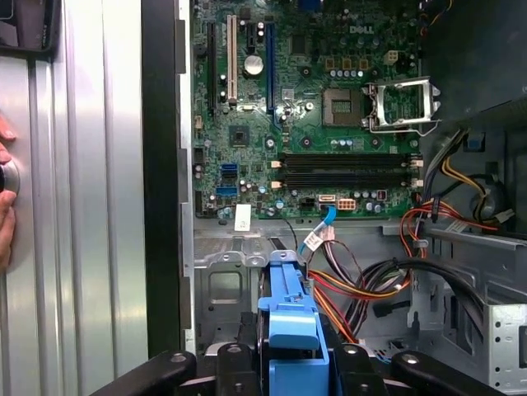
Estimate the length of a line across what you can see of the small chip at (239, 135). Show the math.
Real size: about 2.3 cm
Edge pixels: (239, 125), (239, 147)
Size in the image = 147 - 125 = 22 px
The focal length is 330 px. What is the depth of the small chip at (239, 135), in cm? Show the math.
Depth = focal length * real size / size in the image = 330 * 2.3 / 22 = 34.5 cm
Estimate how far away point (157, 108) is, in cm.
18.6
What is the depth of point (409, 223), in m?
0.35
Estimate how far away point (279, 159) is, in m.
0.34
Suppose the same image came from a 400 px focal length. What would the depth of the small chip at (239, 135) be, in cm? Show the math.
Depth = focal length * real size / size in the image = 400 * 2.3 / 22 = 41.8 cm
